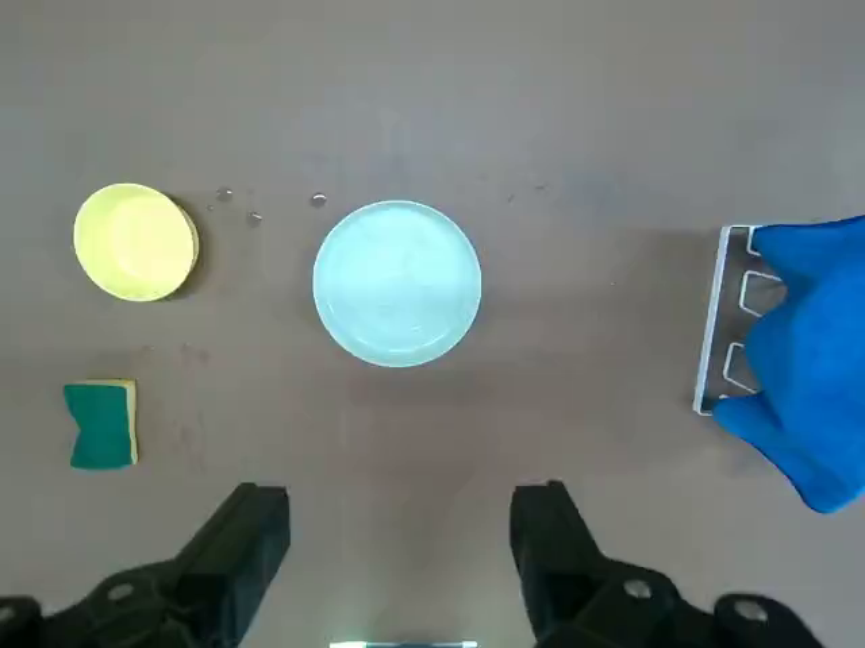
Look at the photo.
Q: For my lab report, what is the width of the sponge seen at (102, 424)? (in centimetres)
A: 6.7 cm
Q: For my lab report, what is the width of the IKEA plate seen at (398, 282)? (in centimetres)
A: 18.4 cm
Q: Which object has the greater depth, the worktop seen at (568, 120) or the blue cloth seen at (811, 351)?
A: The worktop
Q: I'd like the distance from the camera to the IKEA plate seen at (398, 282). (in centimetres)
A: 58.7 cm
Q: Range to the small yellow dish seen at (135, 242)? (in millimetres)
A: 564 mm
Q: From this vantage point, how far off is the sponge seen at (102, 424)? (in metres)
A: 0.598 m
